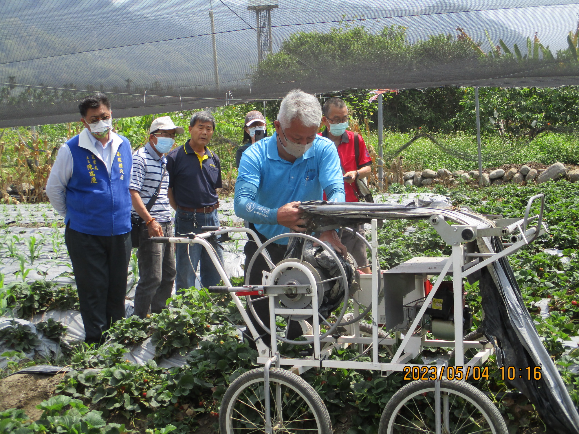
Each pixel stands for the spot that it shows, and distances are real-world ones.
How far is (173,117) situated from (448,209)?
11.0 meters

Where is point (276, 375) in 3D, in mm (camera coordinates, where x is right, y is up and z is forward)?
(-65, -763, 2492)

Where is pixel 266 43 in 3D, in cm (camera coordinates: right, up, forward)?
(-20, 151, 452)

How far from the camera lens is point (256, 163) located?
2893mm

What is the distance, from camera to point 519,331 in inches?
86.4

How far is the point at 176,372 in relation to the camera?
3.25m

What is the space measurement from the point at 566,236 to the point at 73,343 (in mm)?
4979

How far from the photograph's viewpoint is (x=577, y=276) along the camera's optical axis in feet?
13.6

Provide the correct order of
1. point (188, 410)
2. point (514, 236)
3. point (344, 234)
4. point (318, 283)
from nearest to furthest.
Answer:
point (514, 236)
point (318, 283)
point (188, 410)
point (344, 234)

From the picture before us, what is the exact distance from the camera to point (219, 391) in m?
3.04

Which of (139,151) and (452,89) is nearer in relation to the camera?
(139,151)

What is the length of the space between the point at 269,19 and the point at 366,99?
1214 cm

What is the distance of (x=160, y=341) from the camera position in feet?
12.1

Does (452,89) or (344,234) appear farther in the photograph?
(452,89)

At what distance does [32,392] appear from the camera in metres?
3.18

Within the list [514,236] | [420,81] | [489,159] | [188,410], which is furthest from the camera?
[489,159]

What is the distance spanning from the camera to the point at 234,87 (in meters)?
4.75

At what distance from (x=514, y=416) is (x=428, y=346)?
53cm

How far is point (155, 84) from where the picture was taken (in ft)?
14.9

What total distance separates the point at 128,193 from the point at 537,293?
329 cm

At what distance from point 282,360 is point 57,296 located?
287cm

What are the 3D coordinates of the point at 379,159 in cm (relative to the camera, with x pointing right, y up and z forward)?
(142, 92, 823)
